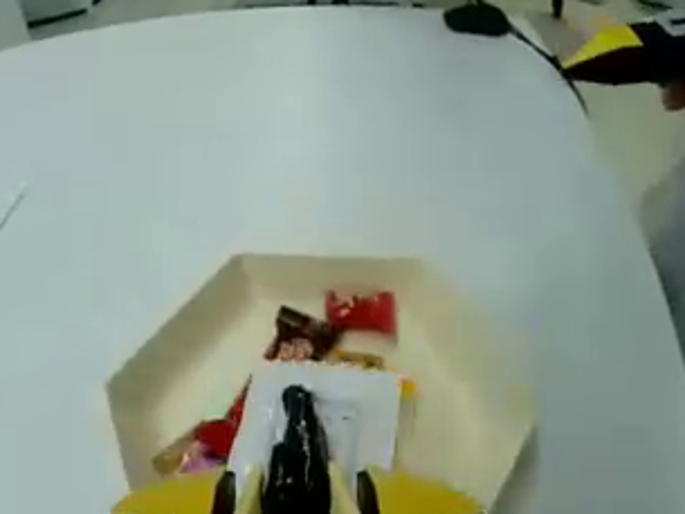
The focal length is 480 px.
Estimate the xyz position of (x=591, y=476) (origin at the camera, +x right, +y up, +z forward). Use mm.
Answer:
(144, -121, 221)

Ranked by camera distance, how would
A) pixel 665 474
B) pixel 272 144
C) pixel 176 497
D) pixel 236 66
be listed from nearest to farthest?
pixel 176 497
pixel 665 474
pixel 272 144
pixel 236 66

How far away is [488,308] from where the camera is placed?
0.299m

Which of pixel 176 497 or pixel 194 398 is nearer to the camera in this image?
pixel 176 497

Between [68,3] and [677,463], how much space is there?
4544 mm

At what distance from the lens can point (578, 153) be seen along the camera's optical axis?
411 millimetres

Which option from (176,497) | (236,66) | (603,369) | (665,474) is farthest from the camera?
(236,66)

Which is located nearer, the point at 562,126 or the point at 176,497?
the point at 176,497

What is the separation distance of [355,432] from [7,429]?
24.3 centimetres

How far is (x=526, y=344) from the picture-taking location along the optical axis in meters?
0.281

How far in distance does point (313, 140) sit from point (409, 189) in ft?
0.349

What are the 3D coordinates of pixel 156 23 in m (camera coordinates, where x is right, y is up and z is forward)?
(-0.303, 0.398, 0.688)

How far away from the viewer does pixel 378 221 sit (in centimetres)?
35.3

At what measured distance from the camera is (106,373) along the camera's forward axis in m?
0.271

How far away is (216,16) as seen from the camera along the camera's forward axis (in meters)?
0.675

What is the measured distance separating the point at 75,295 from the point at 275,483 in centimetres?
25.7

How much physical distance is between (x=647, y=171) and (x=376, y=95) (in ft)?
5.281

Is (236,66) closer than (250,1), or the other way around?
(236,66)

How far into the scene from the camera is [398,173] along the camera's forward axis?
0.390 meters

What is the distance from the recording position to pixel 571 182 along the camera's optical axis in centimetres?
38.2

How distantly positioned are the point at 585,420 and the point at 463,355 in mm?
88

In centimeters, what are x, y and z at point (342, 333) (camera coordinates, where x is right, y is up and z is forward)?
(0.0, -4.5, 27.8)

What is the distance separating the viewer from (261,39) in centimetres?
59.3
